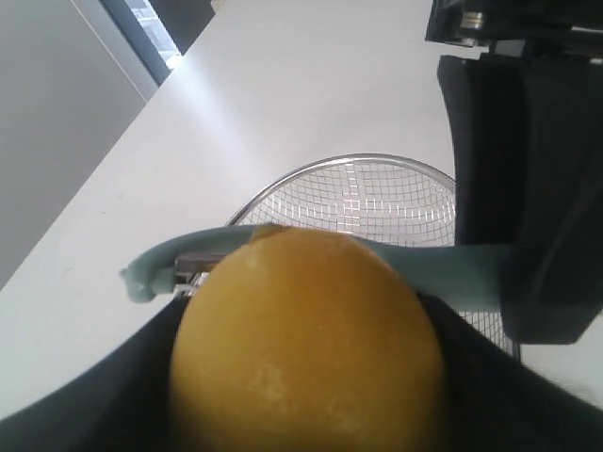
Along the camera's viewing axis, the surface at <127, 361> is 0.084 m out.
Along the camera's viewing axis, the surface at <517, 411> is 0.069 m out.
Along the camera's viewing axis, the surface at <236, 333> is 0.077 m out.
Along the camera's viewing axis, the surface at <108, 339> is 0.387 m out.
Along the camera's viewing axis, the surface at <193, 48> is 0.707 m out.
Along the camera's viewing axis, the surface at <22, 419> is 0.066 m out.
